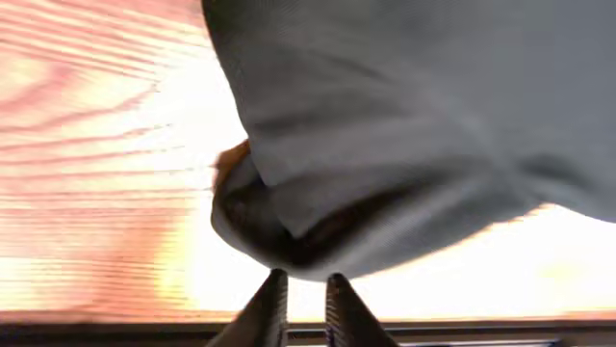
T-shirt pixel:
404,115
